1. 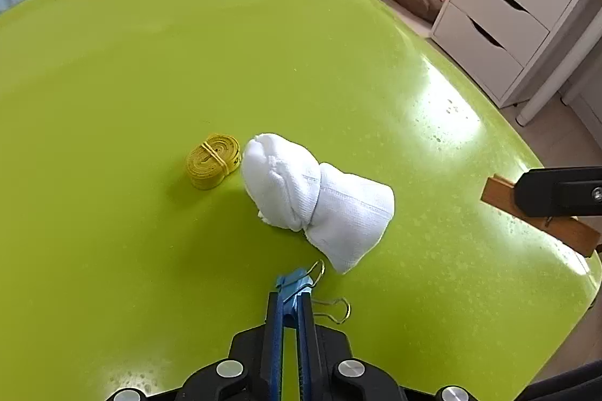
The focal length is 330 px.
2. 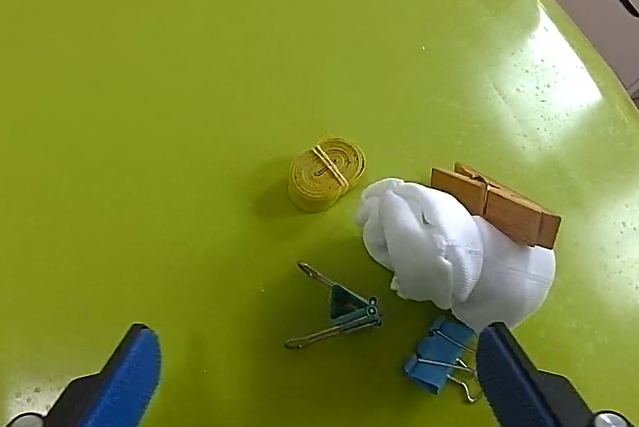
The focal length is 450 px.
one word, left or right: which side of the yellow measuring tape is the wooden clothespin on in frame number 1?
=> Right
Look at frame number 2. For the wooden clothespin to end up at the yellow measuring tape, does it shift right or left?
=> Left
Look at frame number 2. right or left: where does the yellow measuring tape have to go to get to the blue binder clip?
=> Right
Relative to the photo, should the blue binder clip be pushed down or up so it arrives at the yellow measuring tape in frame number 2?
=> Up
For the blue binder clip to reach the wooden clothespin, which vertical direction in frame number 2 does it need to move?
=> Up
